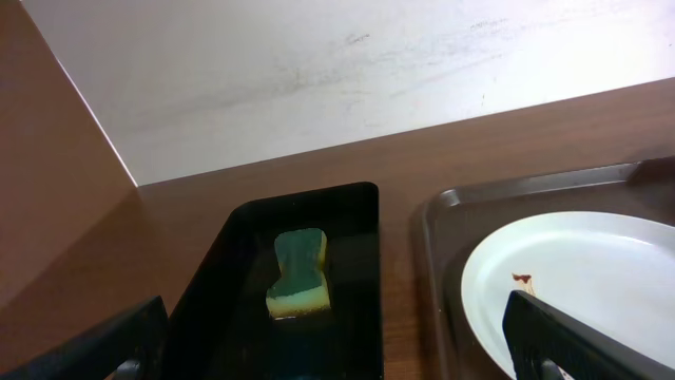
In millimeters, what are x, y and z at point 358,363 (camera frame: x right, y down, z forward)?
(15, 132, 260)

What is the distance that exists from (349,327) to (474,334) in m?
0.101

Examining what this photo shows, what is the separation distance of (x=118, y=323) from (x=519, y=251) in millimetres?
315

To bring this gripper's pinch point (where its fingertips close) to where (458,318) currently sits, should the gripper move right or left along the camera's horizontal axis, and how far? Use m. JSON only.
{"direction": "right", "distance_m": 0.096}

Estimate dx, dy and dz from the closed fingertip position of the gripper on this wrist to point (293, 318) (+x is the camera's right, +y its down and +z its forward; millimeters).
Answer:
(-41, 84, 219)

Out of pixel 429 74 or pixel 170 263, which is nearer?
pixel 170 263

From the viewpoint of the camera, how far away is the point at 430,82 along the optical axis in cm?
56.9

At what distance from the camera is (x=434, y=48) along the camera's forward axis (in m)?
0.540

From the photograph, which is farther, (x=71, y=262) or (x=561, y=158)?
(x=71, y=262)

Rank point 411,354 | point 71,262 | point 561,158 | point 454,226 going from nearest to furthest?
point 411,354, point 454,226, point 561,158, point 71,262

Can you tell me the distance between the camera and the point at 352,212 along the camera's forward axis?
42.3cm

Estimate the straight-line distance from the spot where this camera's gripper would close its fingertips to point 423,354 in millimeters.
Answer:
193

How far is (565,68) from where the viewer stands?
538mm

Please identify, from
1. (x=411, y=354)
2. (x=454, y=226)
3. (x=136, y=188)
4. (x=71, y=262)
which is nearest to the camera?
(x=411, y=354)

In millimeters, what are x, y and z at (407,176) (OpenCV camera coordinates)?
(95, -19, 476)

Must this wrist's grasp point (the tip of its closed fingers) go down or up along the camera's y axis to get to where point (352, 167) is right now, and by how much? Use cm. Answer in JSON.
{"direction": "up", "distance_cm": 7.0}

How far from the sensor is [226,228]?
39.7 centimetres

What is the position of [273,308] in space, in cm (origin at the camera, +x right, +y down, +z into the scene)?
(-6.0, 10.8, 31.3)

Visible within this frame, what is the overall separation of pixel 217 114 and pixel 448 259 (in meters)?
0.494

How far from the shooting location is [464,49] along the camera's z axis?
53.7 cm

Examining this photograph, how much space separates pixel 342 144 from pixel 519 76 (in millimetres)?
314

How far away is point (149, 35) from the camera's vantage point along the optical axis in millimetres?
569

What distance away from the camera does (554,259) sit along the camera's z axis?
0.294 meters

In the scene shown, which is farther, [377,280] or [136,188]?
[136,188]

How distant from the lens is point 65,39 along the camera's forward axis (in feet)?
1.921

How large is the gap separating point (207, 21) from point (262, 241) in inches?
14.75

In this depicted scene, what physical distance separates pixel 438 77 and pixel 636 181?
0.312 m
